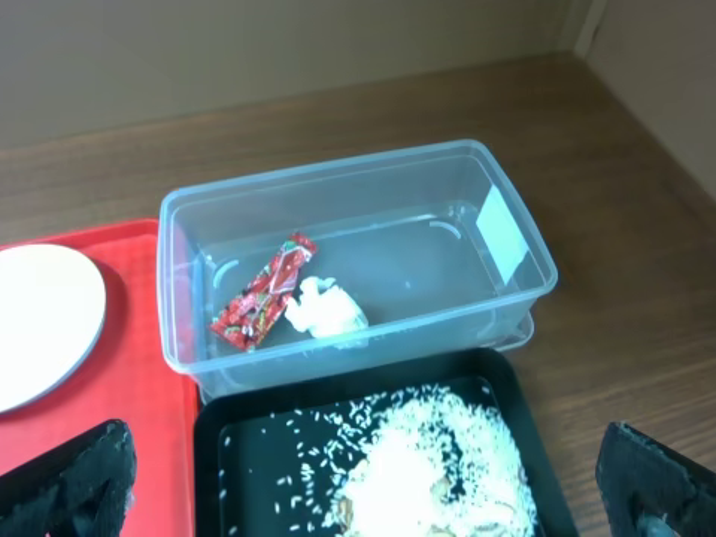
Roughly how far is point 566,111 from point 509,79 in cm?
9.7

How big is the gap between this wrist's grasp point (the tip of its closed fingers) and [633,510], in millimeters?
48

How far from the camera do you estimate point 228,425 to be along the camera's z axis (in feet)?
1.365

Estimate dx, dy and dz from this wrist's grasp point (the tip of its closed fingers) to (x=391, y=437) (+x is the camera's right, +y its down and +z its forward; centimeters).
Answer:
(2.8, 11.1, 32.0)

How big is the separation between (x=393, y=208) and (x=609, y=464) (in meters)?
0.446

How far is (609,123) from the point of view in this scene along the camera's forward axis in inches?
25.64

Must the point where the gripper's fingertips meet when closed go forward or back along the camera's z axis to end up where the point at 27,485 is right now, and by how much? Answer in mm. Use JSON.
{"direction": "back", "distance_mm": 27}

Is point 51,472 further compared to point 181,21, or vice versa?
point 181,21

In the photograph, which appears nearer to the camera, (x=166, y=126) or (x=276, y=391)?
(x=276, y=391)

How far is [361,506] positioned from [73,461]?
1.142 ft

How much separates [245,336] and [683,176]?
1.842 ft

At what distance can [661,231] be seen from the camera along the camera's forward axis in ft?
1.789

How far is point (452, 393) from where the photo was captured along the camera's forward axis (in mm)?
436

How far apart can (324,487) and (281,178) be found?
271mm

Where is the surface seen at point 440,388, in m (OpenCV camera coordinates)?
(0.075, 0.109, 0.438)

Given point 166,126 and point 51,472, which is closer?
point 51,472

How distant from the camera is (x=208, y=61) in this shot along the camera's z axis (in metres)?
0.612

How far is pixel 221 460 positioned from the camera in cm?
40.2

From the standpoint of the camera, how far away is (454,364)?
0.434 meters

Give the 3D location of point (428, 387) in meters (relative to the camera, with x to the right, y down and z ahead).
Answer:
(0.065, 0.108, 0.439)

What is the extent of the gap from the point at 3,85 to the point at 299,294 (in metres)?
0.440

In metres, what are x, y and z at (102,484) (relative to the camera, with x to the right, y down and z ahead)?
(-0.045, 0.038, 0.084)

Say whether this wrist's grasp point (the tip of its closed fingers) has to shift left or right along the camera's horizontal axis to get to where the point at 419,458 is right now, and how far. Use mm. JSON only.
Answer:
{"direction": "right", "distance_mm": 51}

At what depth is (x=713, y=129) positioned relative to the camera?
0.558 meters

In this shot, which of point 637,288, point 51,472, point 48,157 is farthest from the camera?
point 48,157

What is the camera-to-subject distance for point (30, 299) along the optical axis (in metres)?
0.495

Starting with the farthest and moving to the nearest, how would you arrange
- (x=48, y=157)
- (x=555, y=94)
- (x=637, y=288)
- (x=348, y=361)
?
(x=555, y=94)
(x=48, y=157)
(x=637, y=288)
(x=348, y=361)
